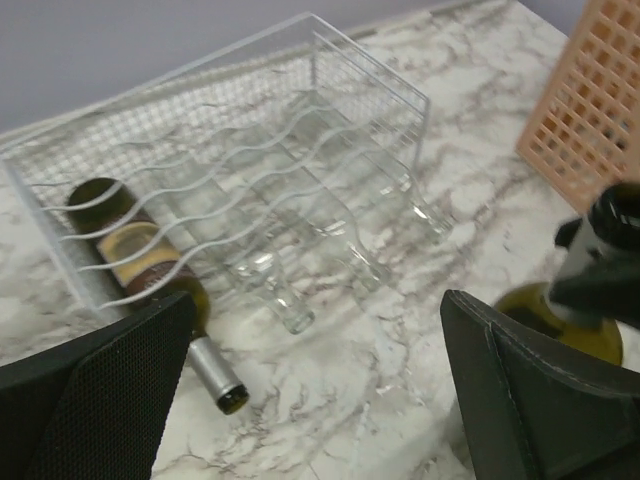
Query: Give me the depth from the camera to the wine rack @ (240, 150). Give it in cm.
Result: Close to 60 centimetres.
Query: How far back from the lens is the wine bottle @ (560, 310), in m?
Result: 0.19 metres.
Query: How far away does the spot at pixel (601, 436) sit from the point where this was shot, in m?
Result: 0.06 metres or so.
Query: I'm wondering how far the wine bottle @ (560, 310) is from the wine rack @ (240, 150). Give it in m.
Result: It's about 0.49 metres.
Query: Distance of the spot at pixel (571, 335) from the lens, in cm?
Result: Maybe 20 centimetres.
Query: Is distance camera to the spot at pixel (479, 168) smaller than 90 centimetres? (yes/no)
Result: yes
